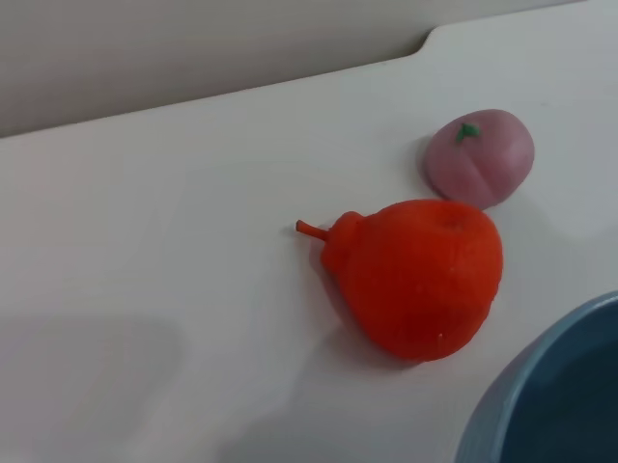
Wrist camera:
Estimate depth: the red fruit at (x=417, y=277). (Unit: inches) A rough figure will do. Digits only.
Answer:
10
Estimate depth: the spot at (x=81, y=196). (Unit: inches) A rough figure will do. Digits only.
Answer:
12
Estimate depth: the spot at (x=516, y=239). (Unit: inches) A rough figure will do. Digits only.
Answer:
15
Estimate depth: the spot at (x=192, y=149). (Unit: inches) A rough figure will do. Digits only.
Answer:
13
